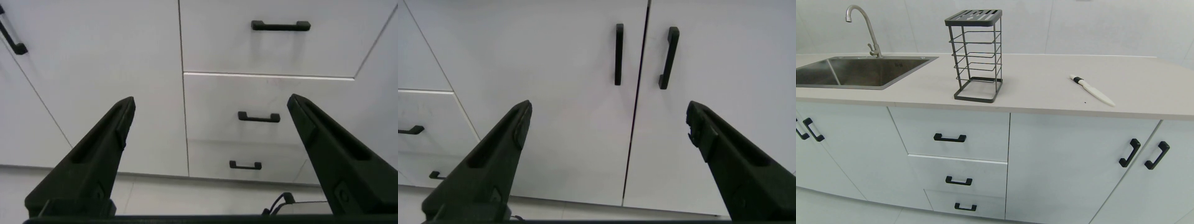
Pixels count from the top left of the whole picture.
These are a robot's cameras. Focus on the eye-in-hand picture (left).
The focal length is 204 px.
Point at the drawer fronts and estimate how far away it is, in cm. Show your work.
Pixel: (267, 37)
Edges: (184, 38), (374, 38)
Apparent span = 374 - 184 = 190 px
Real span ≈ 36.1 cm
Distance from the camera = focal length × real span / apparent span = 204 × 36.1 / 190 = 38.8 cm
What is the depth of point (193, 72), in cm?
44.3
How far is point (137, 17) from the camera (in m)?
0.375
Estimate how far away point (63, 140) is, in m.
0.601
